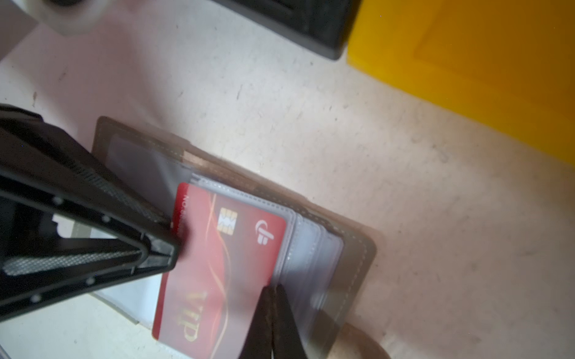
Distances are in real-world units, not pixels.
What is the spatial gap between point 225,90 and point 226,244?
71 millimetres

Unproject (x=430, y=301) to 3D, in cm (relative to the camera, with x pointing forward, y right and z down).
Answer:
(9.1, 6.0, 4.8)

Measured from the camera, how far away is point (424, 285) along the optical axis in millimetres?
91

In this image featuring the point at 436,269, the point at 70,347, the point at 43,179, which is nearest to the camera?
the point at 43,179

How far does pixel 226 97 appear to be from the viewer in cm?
10.0

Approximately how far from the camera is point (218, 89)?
10.0 cm

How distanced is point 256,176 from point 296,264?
0.04 m

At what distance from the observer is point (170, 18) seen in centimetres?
10.2

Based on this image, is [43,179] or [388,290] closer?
[43,179]

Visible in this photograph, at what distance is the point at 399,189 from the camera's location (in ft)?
0.29

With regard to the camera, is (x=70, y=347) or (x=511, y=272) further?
(x=70, y=347)

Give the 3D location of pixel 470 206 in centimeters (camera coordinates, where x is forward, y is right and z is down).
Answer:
(8.4, 7.0, 1.0)

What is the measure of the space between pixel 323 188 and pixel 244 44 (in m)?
0.07

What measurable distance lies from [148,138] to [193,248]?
65 mm

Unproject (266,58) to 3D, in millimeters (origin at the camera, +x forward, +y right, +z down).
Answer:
(93, -10, -52)

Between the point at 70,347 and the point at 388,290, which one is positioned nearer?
the point at 388,290

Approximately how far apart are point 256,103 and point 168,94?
0.171 ft

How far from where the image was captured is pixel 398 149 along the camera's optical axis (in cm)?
8.7

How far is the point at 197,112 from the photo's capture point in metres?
0.10

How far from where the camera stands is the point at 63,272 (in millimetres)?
79

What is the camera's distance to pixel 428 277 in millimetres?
90

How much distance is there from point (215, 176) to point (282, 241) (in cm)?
4.6

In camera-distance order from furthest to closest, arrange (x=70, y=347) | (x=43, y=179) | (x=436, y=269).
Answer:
(x=70, y=347) → (x=436, y=269) → (x=43, y=179)
